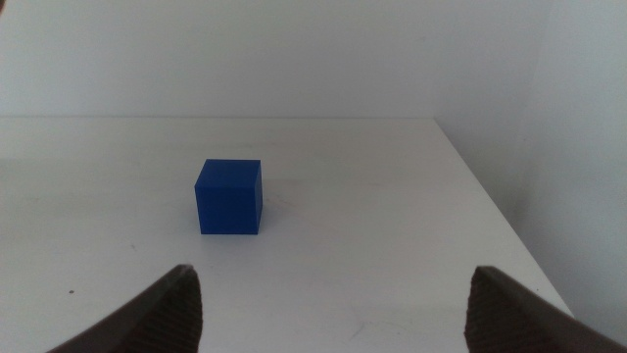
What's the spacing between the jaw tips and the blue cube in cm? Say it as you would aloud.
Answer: twenty-eight centimetres
